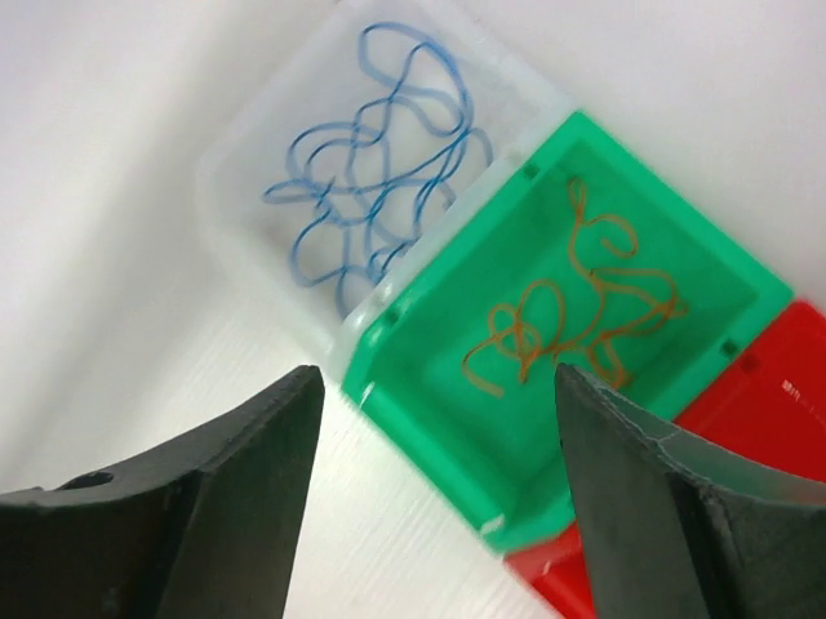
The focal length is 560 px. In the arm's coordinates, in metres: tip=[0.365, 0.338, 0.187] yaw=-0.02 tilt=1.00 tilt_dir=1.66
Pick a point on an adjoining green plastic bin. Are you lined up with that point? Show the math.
Adjoining green plastic bin: at (476, 435)
Where the gripper would land if lowered straight down: (488, 371)
Gap right in the picture ≈ -0.006 m
Gap up in the picture ≈ -0.036 m
Picture right, in the arm's axes = (cos(yaw), sin(yaw)) = (cos(-0.02), sin(-0.02)) = (1.000, -0.020)
Picture up, in the arm's axes = (-sin(yaw), cos(yaw)) = (0.020, 1.000)
Move = gap right × picture right + gap up × picture up = -0.006 × (1.000, -0.020) + (-0.036) × (0.020, 1.000) = (-0.007, -0.036) m
New position = tip + move = (0.365, 0.338) + (-0.007, -0.036) = (0.358, 0.302) m
Length of the move = √((-0.007)² + (-0.036)²) = 0.037 m
Lined up (within 0.02 m)? 0.037 ≥ 0.02, so no
